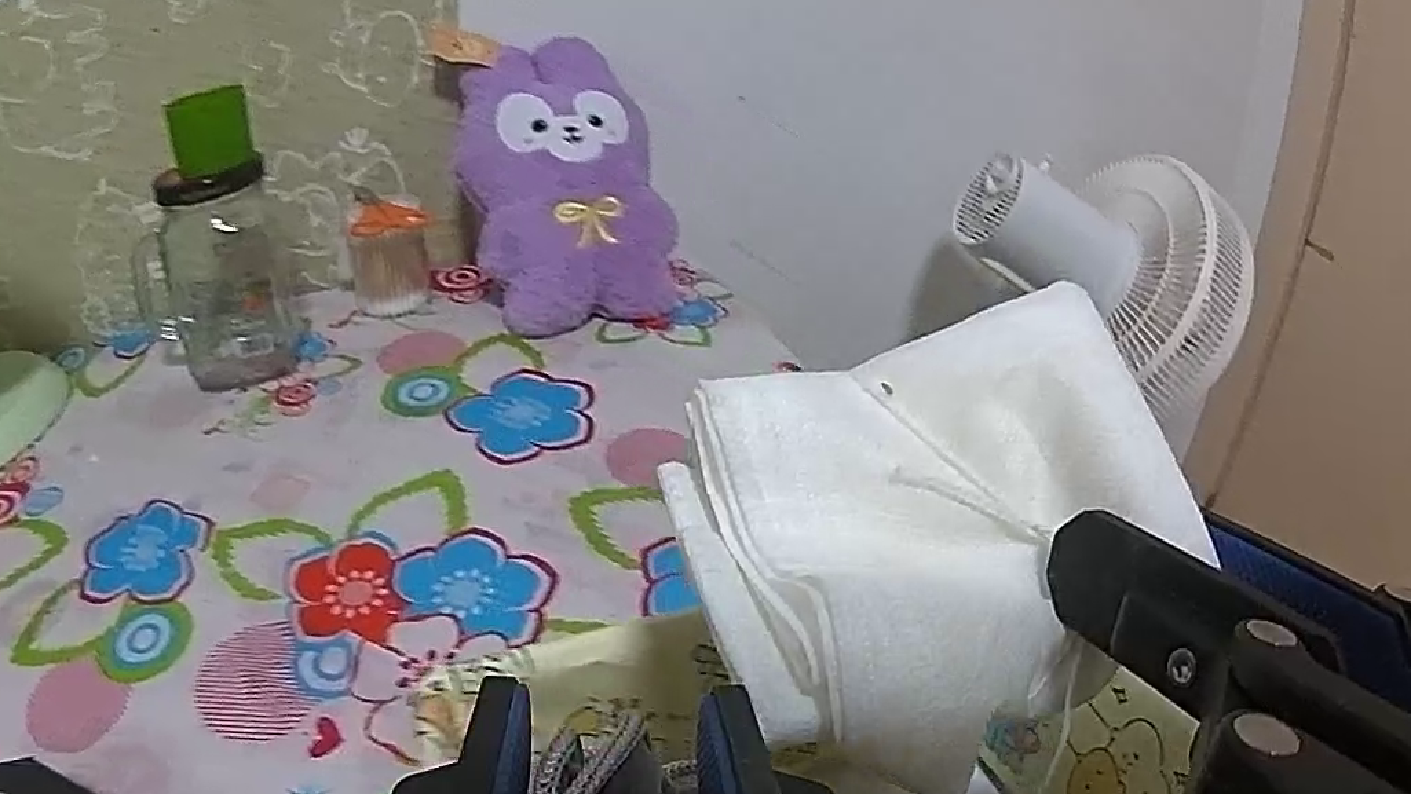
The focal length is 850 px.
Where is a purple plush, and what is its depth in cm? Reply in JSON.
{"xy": [554, 147], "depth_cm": 52.3}
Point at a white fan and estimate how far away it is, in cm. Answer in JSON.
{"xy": [1150, 241], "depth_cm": 60.4}
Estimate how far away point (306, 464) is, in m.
0.439
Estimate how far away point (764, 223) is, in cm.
72.3
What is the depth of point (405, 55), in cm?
55.1
